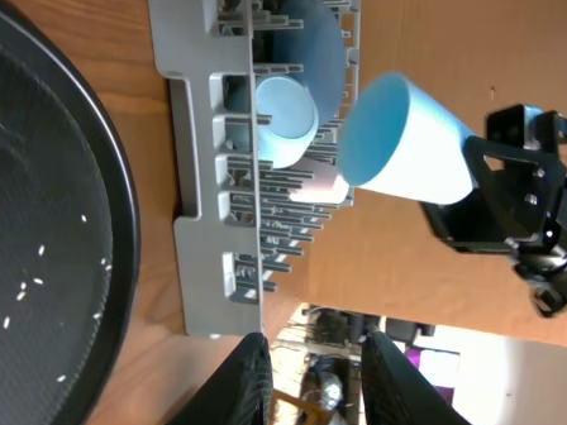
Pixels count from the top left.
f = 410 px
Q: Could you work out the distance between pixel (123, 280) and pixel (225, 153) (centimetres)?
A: 15.4
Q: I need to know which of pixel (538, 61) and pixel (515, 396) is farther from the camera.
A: pixel (515, 396)
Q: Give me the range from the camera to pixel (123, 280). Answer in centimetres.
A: 38.6
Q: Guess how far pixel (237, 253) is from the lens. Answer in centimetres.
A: 45.8
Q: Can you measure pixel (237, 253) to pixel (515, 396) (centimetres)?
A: 382.1
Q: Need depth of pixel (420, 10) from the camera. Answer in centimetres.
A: 77.9
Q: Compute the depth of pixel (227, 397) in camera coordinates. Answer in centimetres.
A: 6.4
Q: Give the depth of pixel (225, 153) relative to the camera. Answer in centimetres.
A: 42.5
